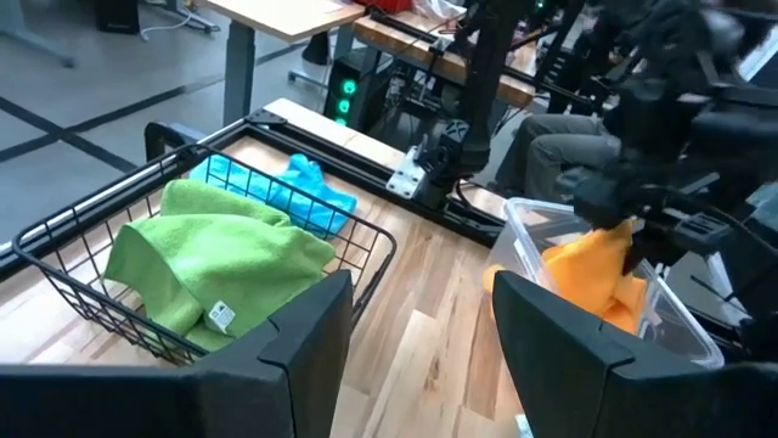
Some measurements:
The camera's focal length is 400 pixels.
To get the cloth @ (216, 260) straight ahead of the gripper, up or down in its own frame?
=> down
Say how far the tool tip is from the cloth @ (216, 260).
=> around 0.308 m
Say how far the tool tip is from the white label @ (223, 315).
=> around 0.302 m
